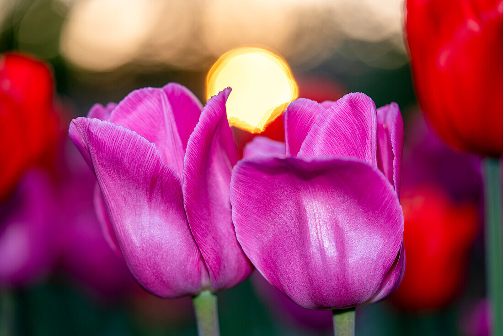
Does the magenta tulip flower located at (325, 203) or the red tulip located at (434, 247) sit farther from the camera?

The red tulip

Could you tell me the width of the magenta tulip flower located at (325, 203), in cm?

4.9 cm

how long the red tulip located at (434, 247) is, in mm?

55 mm

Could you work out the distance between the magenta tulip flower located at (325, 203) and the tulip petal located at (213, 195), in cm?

3.5 cm

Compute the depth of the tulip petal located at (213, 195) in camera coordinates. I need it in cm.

25.1 cm

